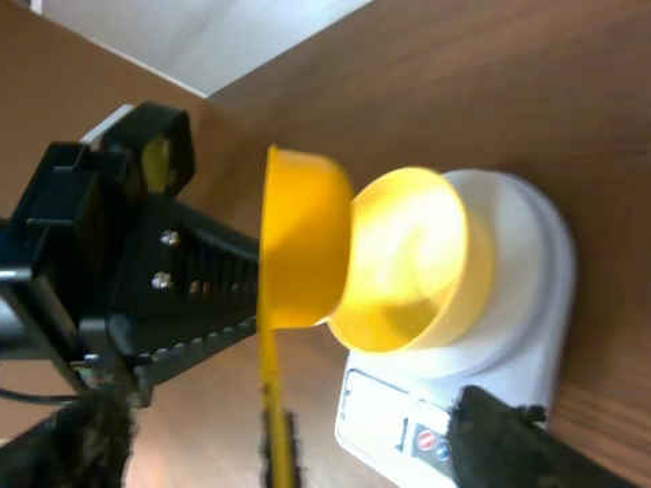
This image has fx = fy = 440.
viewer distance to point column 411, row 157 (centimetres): 41
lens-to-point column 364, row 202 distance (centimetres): 31
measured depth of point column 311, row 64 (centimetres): 63
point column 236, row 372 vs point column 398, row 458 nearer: point column 398, row 458
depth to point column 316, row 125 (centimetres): 56
